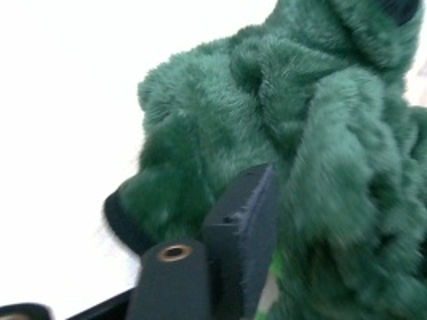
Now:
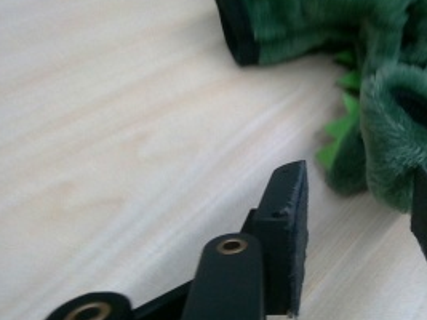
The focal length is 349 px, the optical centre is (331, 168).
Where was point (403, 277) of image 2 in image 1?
out of view
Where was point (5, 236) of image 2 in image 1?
out of view
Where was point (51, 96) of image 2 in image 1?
out of view
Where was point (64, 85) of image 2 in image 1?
out of view
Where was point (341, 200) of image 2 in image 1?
out of view
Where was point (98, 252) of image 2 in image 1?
out of view
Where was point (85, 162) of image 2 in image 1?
out of view
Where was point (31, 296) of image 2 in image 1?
out of view
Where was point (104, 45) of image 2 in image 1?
out of view
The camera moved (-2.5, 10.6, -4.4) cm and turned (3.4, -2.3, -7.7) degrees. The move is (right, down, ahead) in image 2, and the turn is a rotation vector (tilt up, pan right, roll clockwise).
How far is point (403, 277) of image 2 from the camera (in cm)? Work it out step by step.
In image 1: out of view, so can't triangulate
Estimated depth ≈ 16.2 cm
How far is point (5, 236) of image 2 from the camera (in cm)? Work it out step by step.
In image 1: out of view, so can't triangulate
Estimated depth ≈ 13.2 cm
